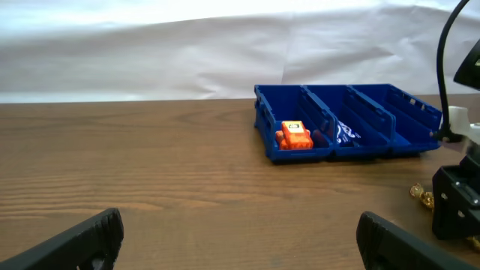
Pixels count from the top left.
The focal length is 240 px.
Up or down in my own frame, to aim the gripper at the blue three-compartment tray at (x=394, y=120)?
Down.
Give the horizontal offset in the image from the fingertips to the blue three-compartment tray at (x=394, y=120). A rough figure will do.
23 centimetres right.
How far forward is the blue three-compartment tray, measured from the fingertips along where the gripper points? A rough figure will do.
30 centimetres.
